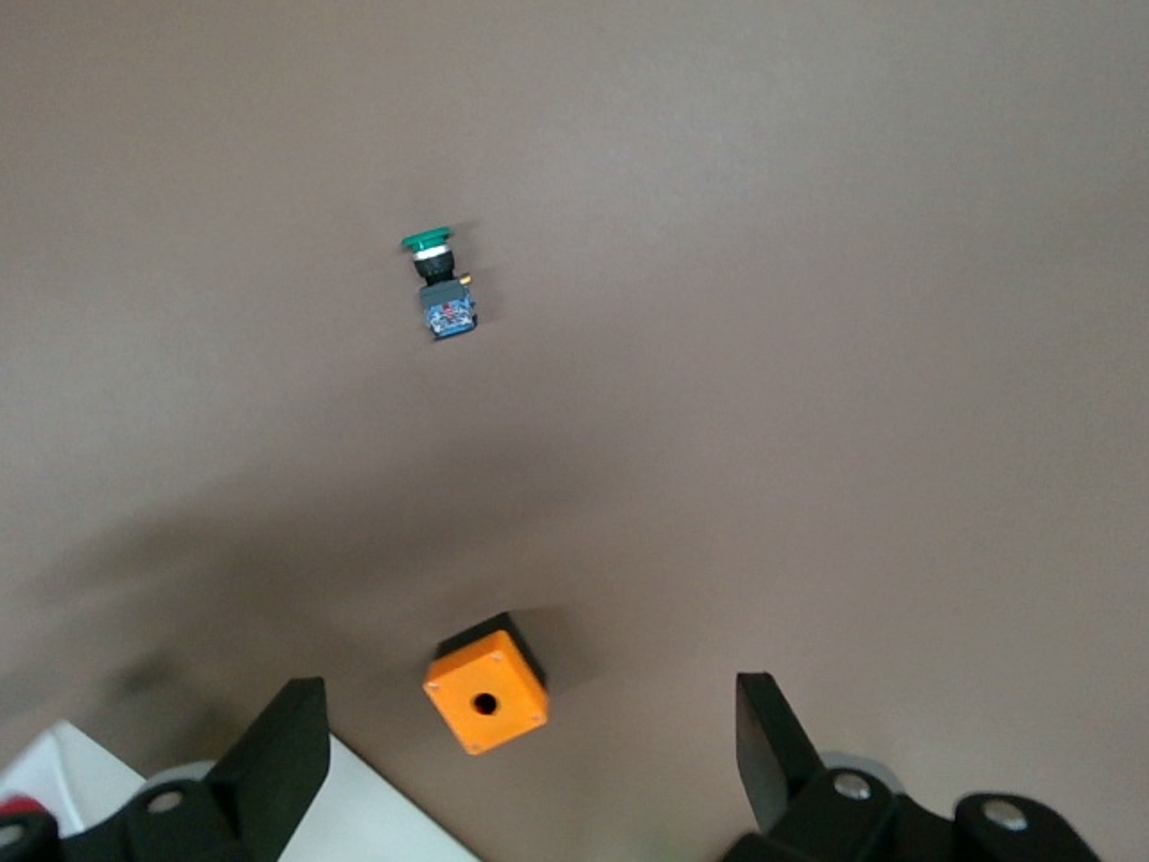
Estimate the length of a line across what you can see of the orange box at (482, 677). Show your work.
Real span ≈ 9.7 cm
Endpoints: (460, 633), (512, 738)
Span in pixels = √((512 - 460)² + (738 - 633)²) = 117 px
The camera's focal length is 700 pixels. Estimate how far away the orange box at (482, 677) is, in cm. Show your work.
Distance = focal length · real span / span in pixels = 700 · 9.7 / 117 = 58.0 cm
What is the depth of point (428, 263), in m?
0.509
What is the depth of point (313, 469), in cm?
57.5
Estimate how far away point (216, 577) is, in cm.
60.0
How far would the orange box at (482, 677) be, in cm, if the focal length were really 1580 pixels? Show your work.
Distance = focal length · real span / span in pixels = 1580 · 9.7 / 117 = 131.0 cm
